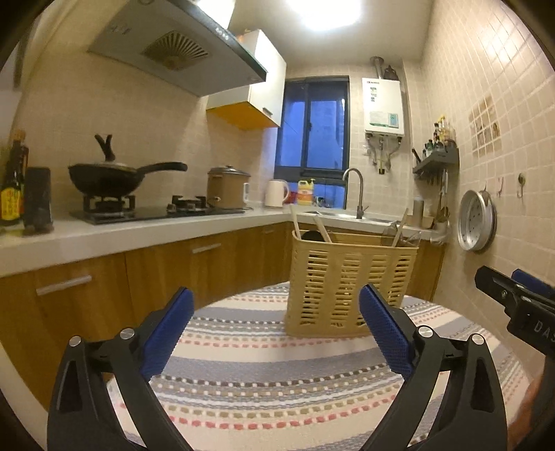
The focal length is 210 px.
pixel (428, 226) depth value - 116 cm.
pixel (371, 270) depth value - 26 cm.
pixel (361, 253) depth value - 25 cm.
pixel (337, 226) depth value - 124 cm.
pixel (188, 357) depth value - 21 cm.
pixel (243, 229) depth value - 89 cm.
